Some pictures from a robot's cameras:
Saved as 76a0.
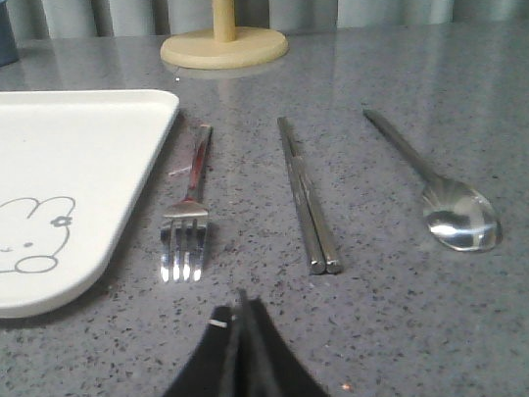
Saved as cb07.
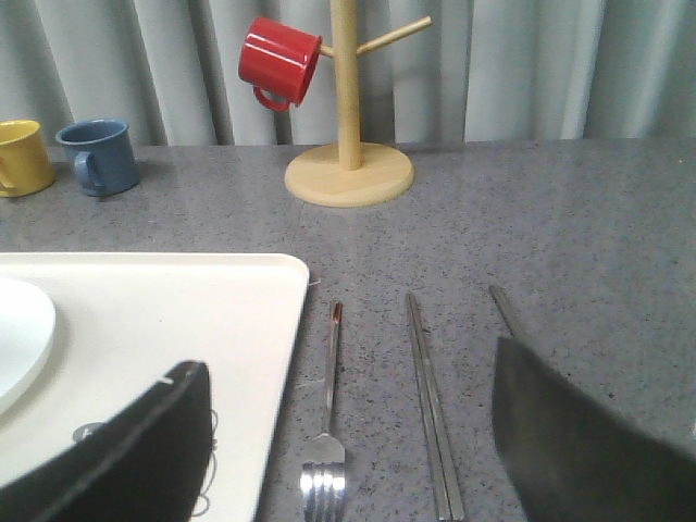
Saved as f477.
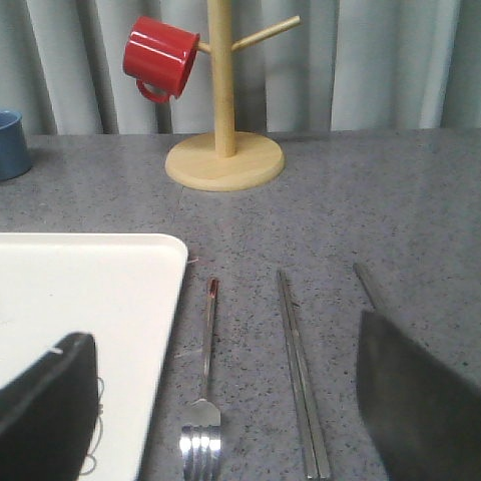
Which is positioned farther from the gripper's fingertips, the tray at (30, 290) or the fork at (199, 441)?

tray

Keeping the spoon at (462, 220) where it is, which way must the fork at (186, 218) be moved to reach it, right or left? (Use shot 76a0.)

right

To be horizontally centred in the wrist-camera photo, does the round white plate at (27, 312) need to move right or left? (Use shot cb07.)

right

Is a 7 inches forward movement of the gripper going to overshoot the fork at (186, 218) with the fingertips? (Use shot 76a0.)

yes

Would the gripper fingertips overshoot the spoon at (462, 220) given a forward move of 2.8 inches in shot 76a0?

no

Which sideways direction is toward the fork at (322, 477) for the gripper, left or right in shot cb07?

left

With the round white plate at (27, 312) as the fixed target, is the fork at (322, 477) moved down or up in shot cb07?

up

